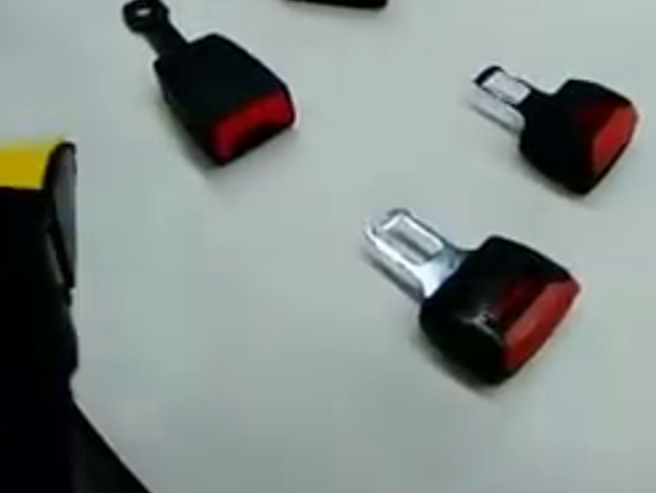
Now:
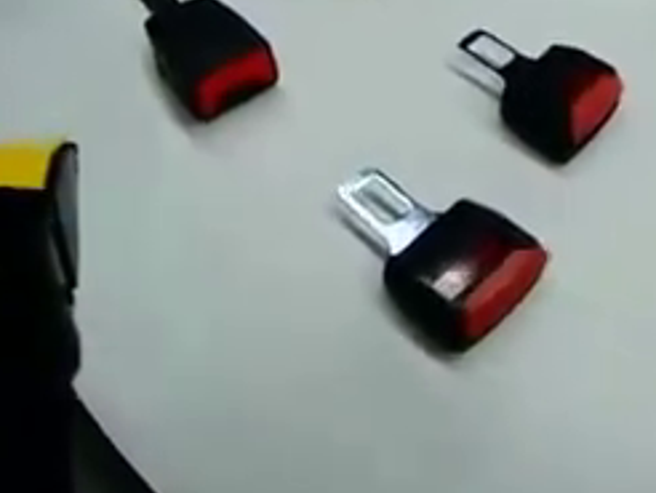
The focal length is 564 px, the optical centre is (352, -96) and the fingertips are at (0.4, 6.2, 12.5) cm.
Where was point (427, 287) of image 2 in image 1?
[467, 326]
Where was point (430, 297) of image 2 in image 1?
[472, 334]
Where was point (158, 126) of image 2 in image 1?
[172, 167]
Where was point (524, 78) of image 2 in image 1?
[541, 113]
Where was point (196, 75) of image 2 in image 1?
[211, 118]
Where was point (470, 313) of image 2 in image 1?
[510, 347]
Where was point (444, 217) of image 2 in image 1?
[475, 254]
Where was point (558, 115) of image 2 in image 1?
[578, 149]
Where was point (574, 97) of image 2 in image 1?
[593, 130]
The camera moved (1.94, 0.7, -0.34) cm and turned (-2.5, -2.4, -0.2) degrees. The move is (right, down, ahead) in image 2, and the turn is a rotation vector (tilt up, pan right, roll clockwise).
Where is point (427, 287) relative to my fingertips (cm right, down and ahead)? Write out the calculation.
In image 1: (467, 326)
Lens distortion: too large to triangulate
Depth by eye ≈ 16.2 cm
Right of the camera ≈ 2.6 cm
Down from the camera ≈ 13.4 cm
From the fingertips = (right, down, depth) - fingertips = (2.6, 13.4, 16.2) - (0.4, 6.2, 12.5) = (2.2, 7.2, 3.7) cm
Between the fingers? no
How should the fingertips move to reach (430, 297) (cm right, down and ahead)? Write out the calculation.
In image 1: (472, 334)
Lens distortion: too large to triangulate
Depth by eye ≈ 15.9 cm
Right of the camera ≈ 2.7 cm
Down from the camera ≈ 13.6 cm
From the fingertips = (right, down, depth) - fingertips = (2.7, 13.6, 15.9) - (0.4, 6.2, 12.5) = (2.3, 7.4, 3.4) cm
Between the fingers? no
